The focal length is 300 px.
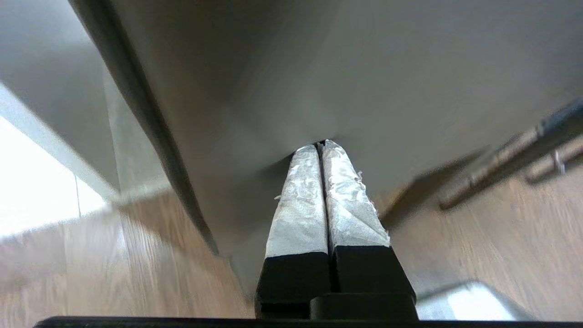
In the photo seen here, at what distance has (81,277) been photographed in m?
0.649

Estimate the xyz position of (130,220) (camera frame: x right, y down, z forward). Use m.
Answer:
(-0.402, 0.128, 0.719)

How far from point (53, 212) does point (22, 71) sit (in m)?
0.382

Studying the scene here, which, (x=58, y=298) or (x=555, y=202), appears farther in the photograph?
(x=555, y=202)

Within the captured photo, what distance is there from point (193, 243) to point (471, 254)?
2.512 feet

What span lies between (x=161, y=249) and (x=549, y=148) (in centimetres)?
82.5

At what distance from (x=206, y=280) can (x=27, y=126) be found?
459 mm

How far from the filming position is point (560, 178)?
3.388ft

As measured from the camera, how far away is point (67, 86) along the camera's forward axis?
0.634 m

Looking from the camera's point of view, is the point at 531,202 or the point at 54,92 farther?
the point at 531,202

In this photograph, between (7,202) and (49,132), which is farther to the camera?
(7,202)

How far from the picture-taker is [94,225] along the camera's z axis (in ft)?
2.295

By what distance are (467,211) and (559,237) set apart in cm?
30.9

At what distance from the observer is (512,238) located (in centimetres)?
89.1

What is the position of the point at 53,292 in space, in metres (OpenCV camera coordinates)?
(-0.518, 0.268, 0.629)

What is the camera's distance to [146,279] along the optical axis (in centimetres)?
67.1

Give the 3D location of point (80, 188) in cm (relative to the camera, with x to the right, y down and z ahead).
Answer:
(-53.4, 5.2, 73.2)

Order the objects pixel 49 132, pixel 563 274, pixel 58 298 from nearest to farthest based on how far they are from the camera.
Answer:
pixel 49 132 → pixel 58 298 → pixel 563 274

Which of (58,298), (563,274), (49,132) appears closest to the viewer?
(49,132)

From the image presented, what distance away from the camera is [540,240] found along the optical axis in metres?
0.906

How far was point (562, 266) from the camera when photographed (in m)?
0.877

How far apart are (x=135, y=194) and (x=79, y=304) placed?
26.3 cm

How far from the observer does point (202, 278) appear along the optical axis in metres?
0.694
